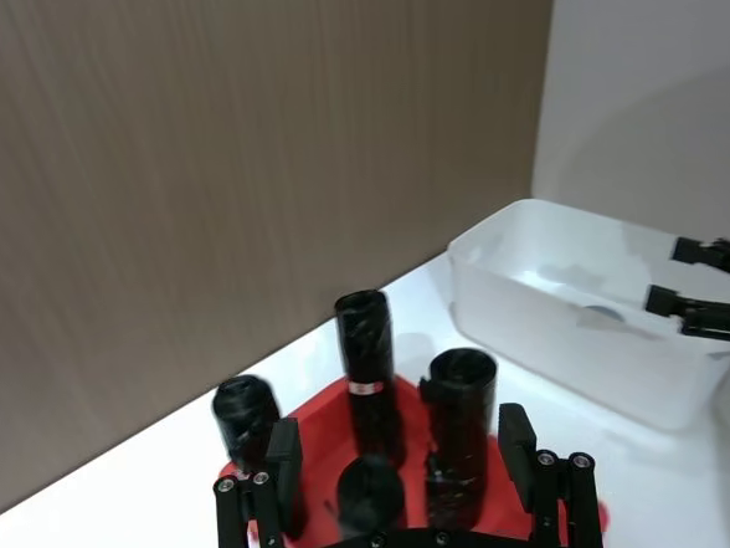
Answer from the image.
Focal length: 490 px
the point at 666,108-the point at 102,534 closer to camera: point at 102,534
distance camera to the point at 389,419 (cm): 43.8
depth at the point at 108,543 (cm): 42.8
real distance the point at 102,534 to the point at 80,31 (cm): 41.6
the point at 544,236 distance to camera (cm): 67.2
